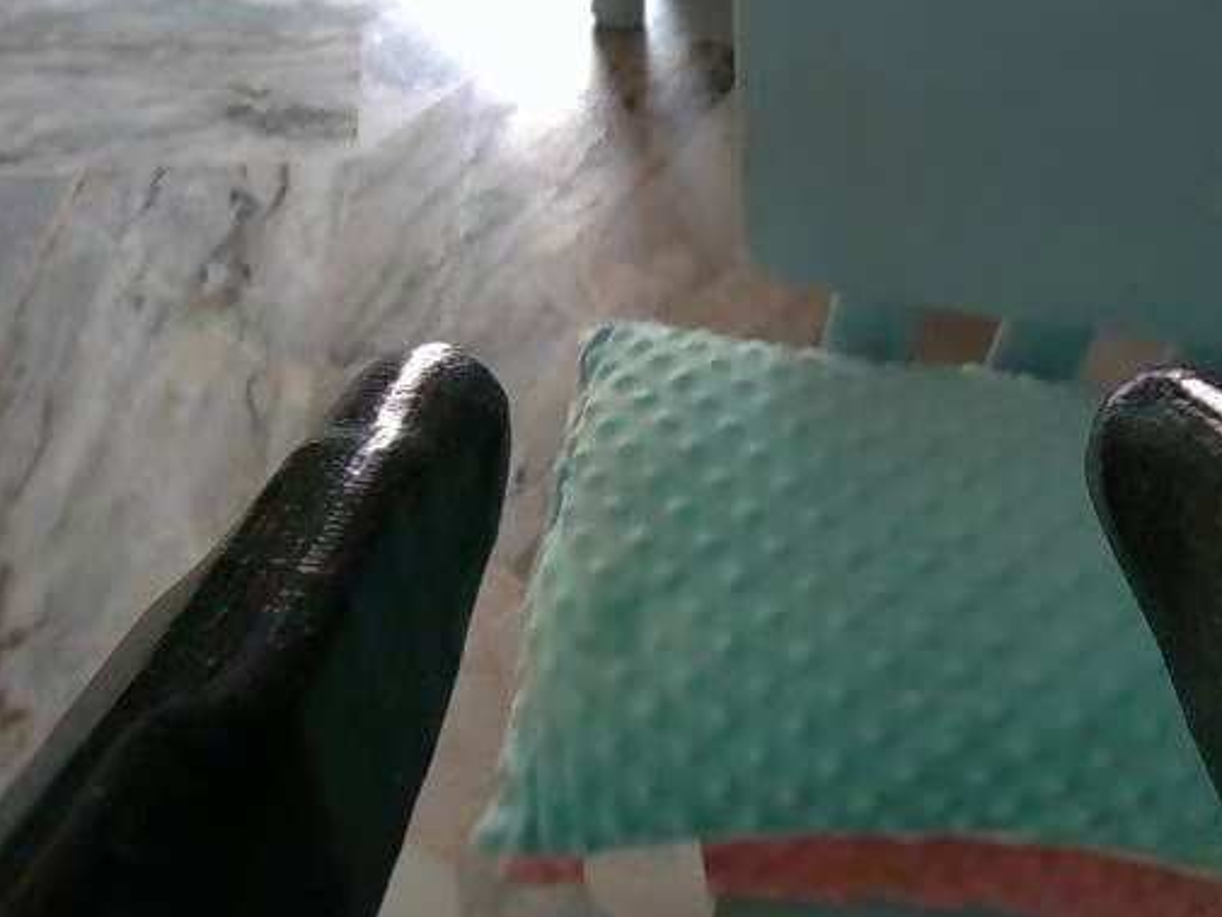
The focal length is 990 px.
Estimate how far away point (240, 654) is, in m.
0.06
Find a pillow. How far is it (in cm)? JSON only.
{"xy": [831, 606], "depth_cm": 39.2}
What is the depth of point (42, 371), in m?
1.00
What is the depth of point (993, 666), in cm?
37.8
